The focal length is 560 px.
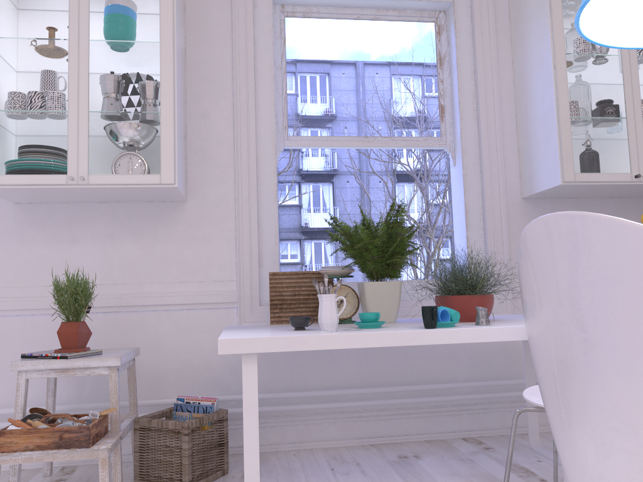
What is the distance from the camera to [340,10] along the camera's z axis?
316 cm

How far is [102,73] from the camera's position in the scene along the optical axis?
2.42 metres

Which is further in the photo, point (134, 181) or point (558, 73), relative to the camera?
point (558, 73)

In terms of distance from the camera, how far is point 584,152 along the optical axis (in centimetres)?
270

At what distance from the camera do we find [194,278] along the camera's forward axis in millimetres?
2779

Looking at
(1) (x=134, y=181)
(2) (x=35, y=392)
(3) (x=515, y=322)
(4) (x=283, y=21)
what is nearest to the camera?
(3) (x=515, y=322)

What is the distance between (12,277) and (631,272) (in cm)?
277

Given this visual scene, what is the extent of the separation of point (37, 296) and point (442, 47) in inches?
100

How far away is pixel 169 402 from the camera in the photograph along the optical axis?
2643mm

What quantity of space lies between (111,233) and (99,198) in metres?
0.19

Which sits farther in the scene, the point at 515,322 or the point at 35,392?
the point at 35,392

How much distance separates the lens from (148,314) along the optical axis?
8.97 ft

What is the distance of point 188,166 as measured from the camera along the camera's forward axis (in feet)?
9.28

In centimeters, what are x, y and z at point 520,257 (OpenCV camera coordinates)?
(28, 2, 79)

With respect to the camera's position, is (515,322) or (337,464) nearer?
(515,322)

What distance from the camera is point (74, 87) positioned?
2.40 meters

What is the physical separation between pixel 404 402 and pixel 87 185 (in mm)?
1809

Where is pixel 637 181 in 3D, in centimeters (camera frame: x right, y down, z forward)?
(154, -29, 272)

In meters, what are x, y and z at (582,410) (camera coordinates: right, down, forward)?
(0.30, 0.19, 0.63)

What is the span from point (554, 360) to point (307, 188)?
5.69 meters

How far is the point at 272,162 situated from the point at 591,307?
2.43m

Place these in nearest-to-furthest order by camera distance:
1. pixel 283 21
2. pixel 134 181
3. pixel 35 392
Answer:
pixel 134 181 < pixel 35 392 < pixel 283 21

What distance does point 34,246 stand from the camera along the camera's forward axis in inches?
106
